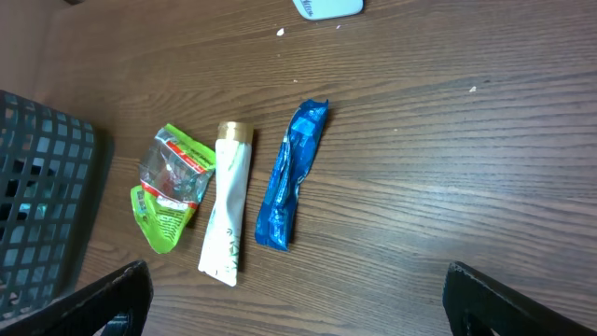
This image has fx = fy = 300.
Query: Which lateral direction should the end effector move to line up with the green packet?
(1) right (2) left
Result: (2) left
Query: Judging by the picture, is the gripper right of the white tube or left of it?
(1) right (2) left
Result: (1) right
Query: If the robot picked up the green packet and carried it over to the white tube, would it move up or down in the image?
(1) down (2) up
Result: (1) down
